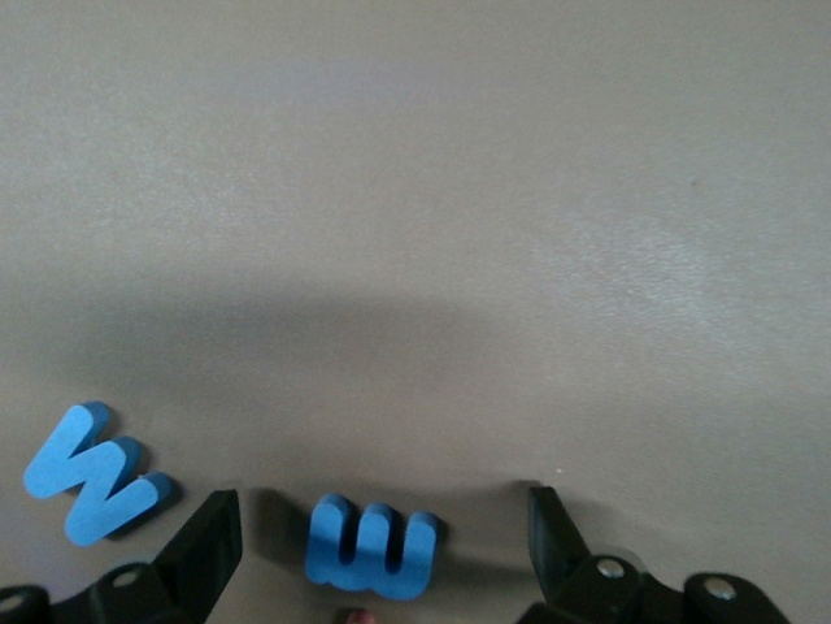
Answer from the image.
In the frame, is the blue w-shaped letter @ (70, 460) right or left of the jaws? left
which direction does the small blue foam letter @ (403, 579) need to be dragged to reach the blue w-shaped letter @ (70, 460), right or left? left
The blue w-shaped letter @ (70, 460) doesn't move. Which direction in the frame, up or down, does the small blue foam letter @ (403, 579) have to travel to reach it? up
